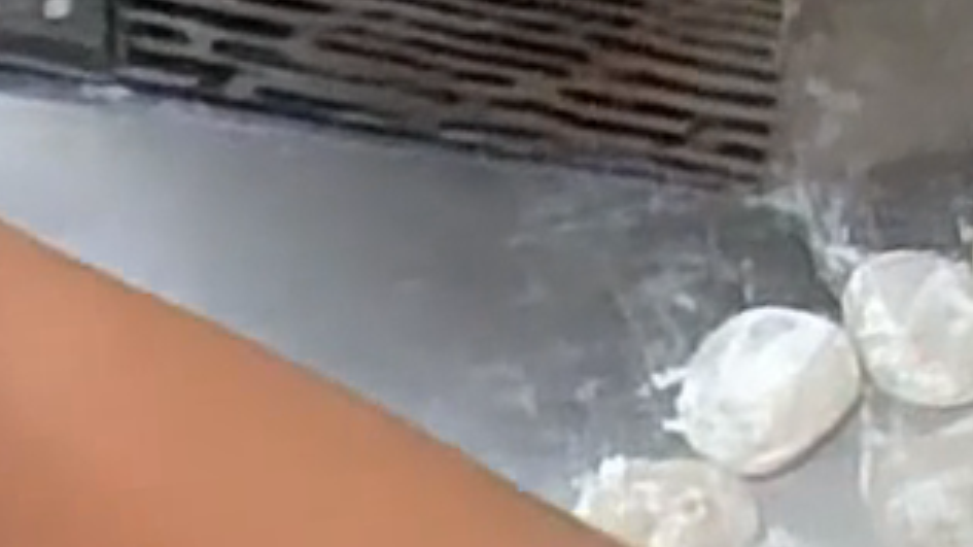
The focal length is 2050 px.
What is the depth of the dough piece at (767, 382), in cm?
53.8
